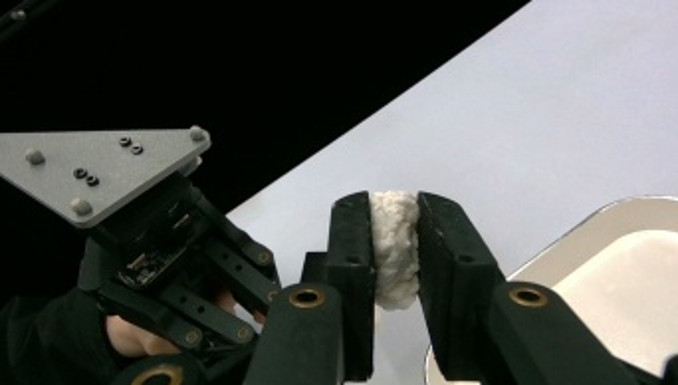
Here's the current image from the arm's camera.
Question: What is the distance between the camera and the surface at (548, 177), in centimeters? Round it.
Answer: 28cm.

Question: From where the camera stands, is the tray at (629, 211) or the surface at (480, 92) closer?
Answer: The tray at (629, 211) is the nearer one.

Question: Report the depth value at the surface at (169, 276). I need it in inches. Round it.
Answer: Its depth is about 8in.

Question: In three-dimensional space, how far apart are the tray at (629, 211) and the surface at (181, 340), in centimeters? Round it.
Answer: My estimate is 22cm.

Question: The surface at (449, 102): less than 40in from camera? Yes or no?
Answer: yes

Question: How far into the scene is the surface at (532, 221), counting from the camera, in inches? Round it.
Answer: Its depth is about 10in.

